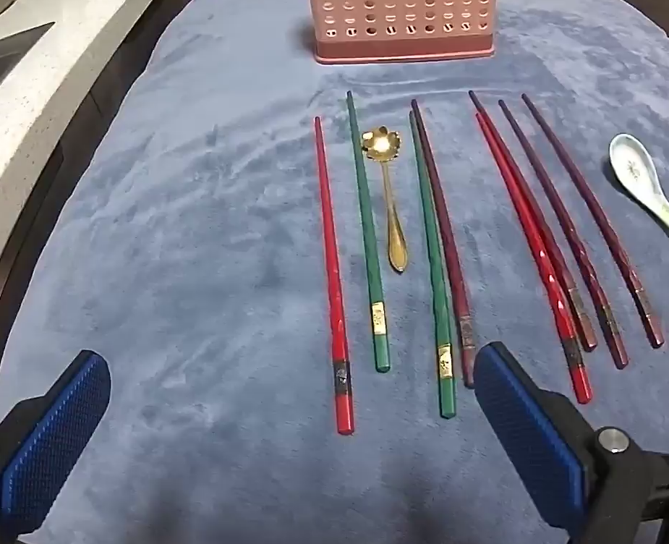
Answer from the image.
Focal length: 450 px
(1) How far is the spot at x=485, y=498 from me, looking through this camera?
Solution: The depth of the spot at x=485, y=498 is 19.3 cm.
(2) How far is the blue cloth at x=214, y=270 from me, looking through this camera?
Solution: The depth of the blue cloth at x=214, y=270 is 27.1 cm.
(3) How far is the gold spoon at x=388, y=190 from me, looking through this camera?
Solution: The depth of the gold spoon at x=388, y=190 is 30.1 cm.
(4) How far is the white ceramic spoon at x=653, y=194 from me, looking through this camera?
Solution: The depth of the white ceramic spoon at x=653, y=194 is 27.3 cm.
(5) How far is the spot at x=333, y=263 from me, looking through this camera?
Solution: The depth of the spot at x=333, y=263 is 27.0 cm.
(6) How far is the spot at x=163, y=236 from me, looking through this camera?
Solution: The depth of the spot at x=163, y=236 is 28.7 cm.
(7) Report the point-to-point distance between the spot at x=184, y=152 and the gold spoon at x=388, y=190.
Solution: The estimated distance from the gold spoon at x=388, y=190 to the spot at x=184, y=152 is 16.7 cm.
(8) Give the 3D distance separating the blue cloth at x=214, y=270 and the white ceramic spoon at x=653, y=194.
Solution: The real-world distance between the blue cloth at x=214, y=270 and the white ceramic spoon at x=653, y=194 is approximately 32.5 cm.
